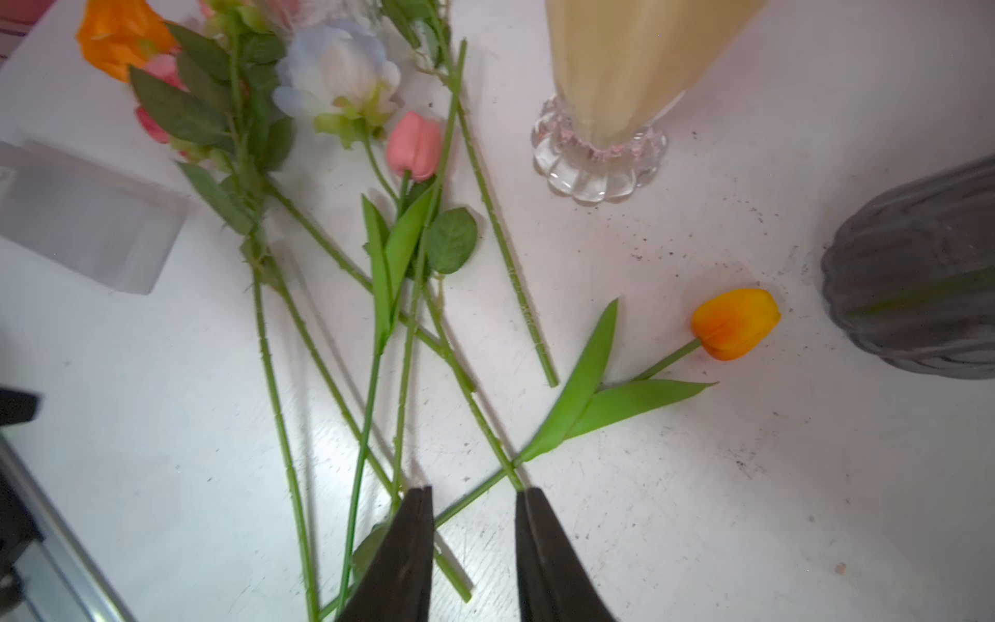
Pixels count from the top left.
Would you mind estimating how wide the pink tulip at (x=414, y=145) is?
A: 277 mm
B: 143 mm
C: 74 mm
D: 38 mm
D
Next: the orange tulip at (x=735, y=323) or the pink tulip at (x=414, y=145), which is closer to the camera?
A: the pink tulip
B: the orange tulip
B
